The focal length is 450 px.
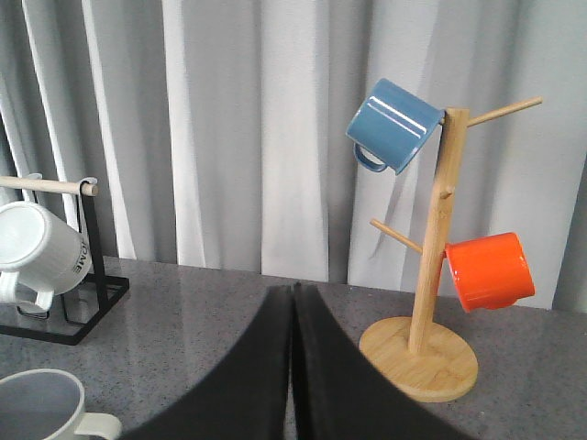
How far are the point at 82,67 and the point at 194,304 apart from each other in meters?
0.369

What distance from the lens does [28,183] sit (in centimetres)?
53.7

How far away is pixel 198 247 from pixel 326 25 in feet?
1.226

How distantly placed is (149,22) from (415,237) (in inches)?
18.33

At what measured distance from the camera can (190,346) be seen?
1.775 ft

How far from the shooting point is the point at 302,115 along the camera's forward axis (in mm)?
583

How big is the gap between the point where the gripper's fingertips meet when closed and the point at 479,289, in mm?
375

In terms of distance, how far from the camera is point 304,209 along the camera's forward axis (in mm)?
638

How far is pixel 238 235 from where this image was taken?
71.1cm

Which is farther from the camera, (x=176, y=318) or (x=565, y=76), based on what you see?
(x=176, y=318)

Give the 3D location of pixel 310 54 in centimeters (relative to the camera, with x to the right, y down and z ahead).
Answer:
(2.4, -18.7, 54.7)

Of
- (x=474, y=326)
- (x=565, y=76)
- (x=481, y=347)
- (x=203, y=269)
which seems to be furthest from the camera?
(x=203, y=269)

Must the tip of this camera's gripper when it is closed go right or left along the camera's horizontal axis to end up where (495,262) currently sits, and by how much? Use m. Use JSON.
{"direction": "right", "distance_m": 0.195}

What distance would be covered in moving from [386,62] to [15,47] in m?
0.514

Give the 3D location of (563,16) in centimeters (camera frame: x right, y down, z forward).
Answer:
(29.1, -20.6, 48.4)

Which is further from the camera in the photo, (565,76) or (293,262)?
(293,262)

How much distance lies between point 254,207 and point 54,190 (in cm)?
27.2

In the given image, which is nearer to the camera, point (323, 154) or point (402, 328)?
point (402, 328)

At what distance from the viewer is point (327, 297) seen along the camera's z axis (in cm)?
64.1

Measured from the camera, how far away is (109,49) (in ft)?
1.979

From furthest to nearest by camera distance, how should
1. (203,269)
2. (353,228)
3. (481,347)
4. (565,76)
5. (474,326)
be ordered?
(203,269), (353,228), (474,326), (481,347), (565,76)

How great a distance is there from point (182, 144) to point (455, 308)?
43.8cm

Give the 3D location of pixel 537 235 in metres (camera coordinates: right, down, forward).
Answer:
(0.314, 0.033, 0.579)

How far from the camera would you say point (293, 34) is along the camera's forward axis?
548 mm

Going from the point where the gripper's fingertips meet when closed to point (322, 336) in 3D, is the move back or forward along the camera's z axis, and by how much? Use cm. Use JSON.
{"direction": "back", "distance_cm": 3.2}

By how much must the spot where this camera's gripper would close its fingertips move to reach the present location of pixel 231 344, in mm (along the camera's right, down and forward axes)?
(-74, 130, 428)

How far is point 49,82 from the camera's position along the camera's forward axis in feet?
2.051
